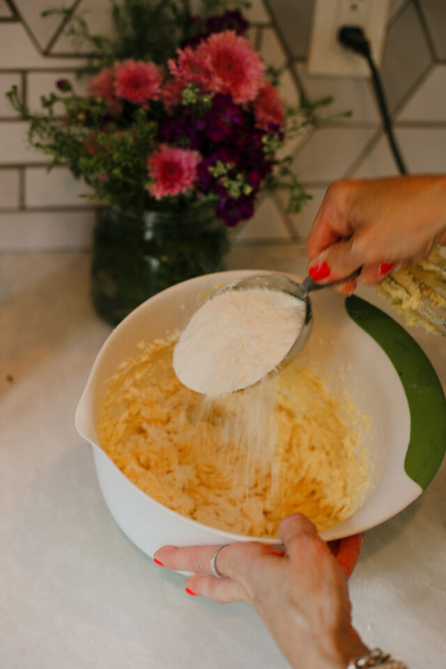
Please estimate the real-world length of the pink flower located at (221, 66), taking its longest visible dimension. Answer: about 0.08 metres
